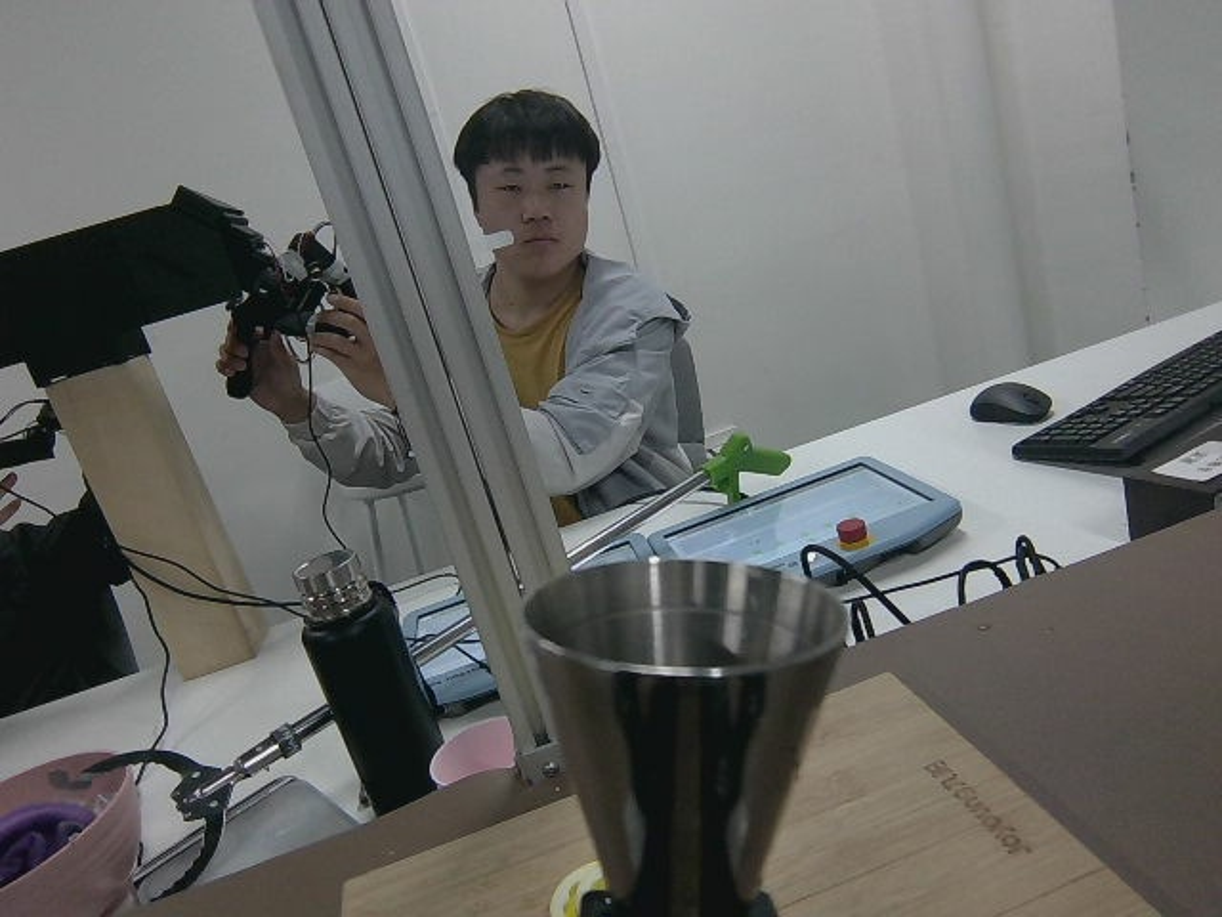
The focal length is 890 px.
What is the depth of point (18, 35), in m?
2.008
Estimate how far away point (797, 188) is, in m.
2.499
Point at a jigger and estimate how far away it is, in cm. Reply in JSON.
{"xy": [690, 765], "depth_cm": 11.4}
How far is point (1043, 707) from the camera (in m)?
0.481
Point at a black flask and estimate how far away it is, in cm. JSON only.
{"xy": [354, 640], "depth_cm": 65.3}
